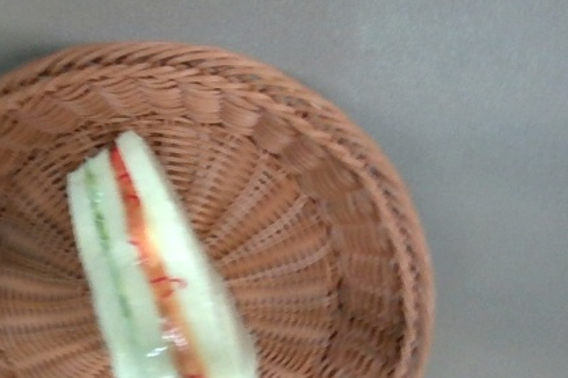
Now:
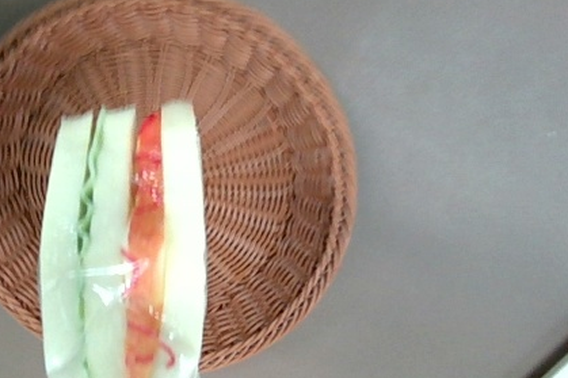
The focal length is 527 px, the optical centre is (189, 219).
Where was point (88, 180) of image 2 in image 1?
moved
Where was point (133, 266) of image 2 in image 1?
moved
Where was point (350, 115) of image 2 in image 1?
[376, 128]
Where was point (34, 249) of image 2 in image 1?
out of view
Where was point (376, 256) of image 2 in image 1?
[468, 292]
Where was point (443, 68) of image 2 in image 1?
[482, 27]
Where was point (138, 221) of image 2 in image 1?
moved
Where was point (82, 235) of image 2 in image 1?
moved
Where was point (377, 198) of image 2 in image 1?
[446, 219]
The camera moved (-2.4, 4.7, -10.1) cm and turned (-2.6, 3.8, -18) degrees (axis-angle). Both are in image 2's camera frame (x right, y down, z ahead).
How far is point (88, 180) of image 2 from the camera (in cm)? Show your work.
In image 1: it moved, so can't triangulate
Estimated depth ≈ 16.2 cm
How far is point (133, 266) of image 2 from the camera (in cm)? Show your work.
In image 1: it moved, so can't triangulate
Estimated depth ≈ 14.5 cm
